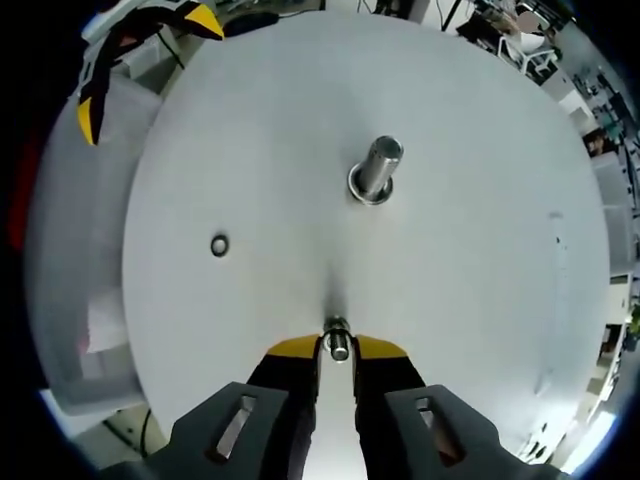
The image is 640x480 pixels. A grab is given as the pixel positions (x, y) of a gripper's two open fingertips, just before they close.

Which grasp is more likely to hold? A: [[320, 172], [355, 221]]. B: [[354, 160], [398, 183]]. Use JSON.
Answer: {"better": "B", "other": "misses"}

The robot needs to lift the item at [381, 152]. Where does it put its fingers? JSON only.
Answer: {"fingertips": [[349, 159], [402, 186]]}

